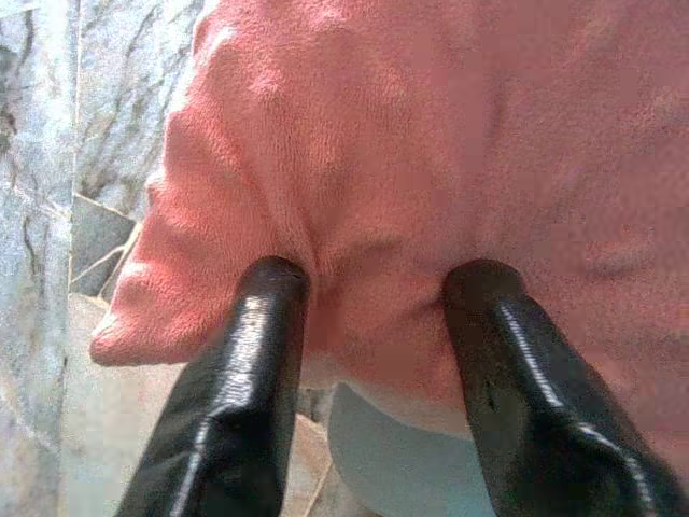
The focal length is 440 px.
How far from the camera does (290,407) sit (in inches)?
2.78

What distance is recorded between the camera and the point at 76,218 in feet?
1.763

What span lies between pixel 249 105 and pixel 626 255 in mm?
88

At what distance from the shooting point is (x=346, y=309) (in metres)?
0.101

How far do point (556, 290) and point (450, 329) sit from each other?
0.088 ft

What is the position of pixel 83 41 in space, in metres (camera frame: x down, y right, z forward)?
(-0.317, -0.380, 0.615)

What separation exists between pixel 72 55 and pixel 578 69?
0.730 m

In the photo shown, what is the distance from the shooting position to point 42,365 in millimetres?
489

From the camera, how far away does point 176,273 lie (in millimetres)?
104

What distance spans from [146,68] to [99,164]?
0.487ft

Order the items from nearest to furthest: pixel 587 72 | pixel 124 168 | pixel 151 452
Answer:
pixel 151 452 < pixel 587 72 < pixel 124 168

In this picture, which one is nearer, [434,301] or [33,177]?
[434,301]

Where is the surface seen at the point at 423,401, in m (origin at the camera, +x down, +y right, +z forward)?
(0.032, 0.017, 0.100)

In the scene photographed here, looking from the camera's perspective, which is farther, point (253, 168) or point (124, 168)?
point (124, 168)

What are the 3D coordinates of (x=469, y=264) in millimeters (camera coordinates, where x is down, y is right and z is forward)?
(0, 26, 94)

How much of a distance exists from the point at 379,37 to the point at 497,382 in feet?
0.225

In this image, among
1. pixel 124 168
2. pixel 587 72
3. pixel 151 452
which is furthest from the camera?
pixel 124 168

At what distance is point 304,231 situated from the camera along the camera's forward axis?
0.097 metres

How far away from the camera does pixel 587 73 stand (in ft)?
0.276

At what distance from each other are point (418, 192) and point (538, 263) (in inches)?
1.27

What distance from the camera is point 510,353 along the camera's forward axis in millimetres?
66

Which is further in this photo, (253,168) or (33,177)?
(33,177)

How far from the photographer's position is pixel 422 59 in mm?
86
